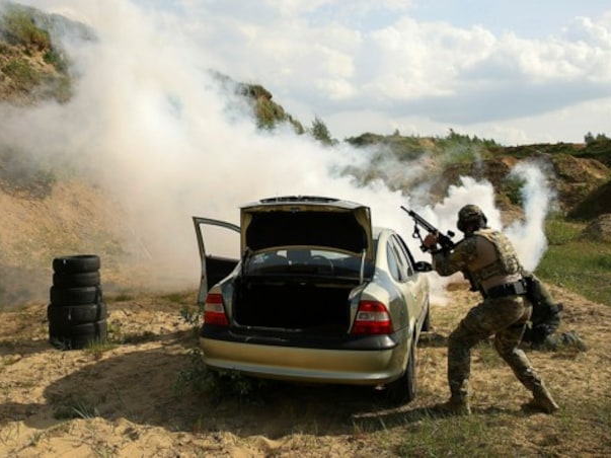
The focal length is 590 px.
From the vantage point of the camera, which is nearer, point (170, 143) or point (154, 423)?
point (154, 423)

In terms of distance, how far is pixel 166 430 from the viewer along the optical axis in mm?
4743

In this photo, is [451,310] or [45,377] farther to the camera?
[451,310]

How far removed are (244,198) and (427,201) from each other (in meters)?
13.1

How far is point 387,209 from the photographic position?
43.9 feet

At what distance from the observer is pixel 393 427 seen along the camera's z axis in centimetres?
479

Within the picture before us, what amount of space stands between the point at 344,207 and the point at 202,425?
2204mm

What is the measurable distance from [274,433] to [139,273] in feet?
31.0

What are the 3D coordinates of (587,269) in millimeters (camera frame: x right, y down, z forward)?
(6831, 973, 14737)

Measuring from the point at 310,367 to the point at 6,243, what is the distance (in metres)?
11.7

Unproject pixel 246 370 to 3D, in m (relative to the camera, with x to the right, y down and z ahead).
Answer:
(-0.48, 1.14, 4.75)

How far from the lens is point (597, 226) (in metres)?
21.9

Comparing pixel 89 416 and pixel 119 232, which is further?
pixel 119 232

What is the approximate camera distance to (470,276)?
17.0 ft

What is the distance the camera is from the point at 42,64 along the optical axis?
756 inches

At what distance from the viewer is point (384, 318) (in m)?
4.67

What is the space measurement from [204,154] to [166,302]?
800 centimetres

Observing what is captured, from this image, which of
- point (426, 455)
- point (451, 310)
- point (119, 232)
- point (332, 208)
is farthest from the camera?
point (119, 232)

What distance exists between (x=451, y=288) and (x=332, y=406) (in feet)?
22.5

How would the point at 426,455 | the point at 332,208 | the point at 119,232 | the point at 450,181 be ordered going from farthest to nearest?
the point at 450,181 > the point at 119,232 > the point at 332,208 > the point at 426,455

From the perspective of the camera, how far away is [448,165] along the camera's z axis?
137 feet

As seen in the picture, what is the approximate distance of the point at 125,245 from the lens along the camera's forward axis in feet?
51.8

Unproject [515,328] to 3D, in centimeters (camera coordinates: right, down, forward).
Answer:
(178, 85, 513)
